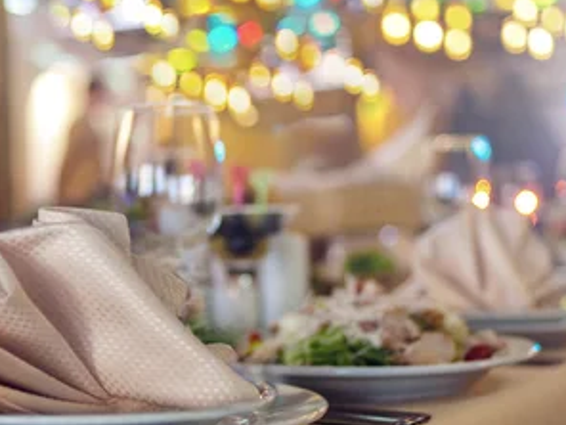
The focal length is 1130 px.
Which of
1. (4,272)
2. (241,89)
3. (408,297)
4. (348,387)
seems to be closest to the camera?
(4,272)

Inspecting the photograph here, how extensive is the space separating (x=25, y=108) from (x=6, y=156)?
744 centimetres

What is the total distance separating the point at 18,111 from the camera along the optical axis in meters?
11.6

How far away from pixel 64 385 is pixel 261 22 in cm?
1047

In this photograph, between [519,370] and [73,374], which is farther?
[519,370]

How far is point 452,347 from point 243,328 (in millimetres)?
328

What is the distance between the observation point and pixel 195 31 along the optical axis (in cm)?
1070

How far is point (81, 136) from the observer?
23.4ft

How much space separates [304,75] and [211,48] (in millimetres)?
1131

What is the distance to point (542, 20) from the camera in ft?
38.5

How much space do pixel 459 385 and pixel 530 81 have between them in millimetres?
13478

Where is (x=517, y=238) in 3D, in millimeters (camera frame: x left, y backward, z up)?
(-339, -1637, -38)

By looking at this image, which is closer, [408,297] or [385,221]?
[408,297]

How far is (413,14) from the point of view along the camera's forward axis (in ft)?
34.9

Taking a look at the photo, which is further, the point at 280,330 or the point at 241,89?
the point at 241,89

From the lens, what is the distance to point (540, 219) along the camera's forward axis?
3.37 meters

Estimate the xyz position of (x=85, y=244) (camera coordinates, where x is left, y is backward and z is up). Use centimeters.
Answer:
(13, -72, -2)

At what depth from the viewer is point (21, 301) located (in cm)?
69

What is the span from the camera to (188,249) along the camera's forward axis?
124 centimetres

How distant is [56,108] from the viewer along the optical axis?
12.2 meters

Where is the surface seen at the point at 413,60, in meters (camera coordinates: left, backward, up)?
(-1.42, -12.34, 1.65)

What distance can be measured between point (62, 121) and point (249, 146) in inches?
88.8

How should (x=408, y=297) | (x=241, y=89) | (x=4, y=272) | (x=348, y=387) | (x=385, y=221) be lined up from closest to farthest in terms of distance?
(x=4, y=272) → (x=348, y=387) → (x=408, y=297) → (x=385, y=221) → (x=241, y=89)
